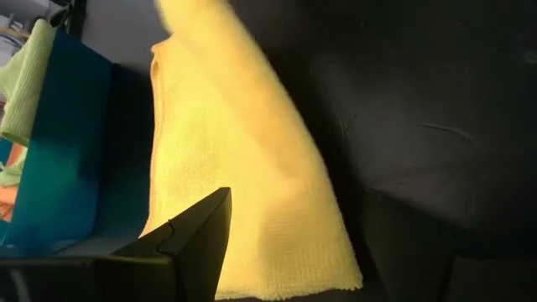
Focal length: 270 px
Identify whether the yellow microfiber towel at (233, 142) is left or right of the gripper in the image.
The yellow microfiber towel at (233, 142)? left.
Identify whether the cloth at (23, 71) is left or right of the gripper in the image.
The cloth at (23, 71)? left.
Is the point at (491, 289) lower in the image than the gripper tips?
Yes.
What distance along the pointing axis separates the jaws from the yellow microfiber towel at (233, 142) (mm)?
Close to 63 millimetres.
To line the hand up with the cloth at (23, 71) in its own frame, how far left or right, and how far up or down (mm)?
It's 261 millimetres to the left and 41 millimetres up in the gripper's frame.
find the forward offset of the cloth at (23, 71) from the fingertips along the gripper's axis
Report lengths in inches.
7.3 inches.
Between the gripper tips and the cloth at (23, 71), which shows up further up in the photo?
The cloth at (23, 71) is further up in the photo.
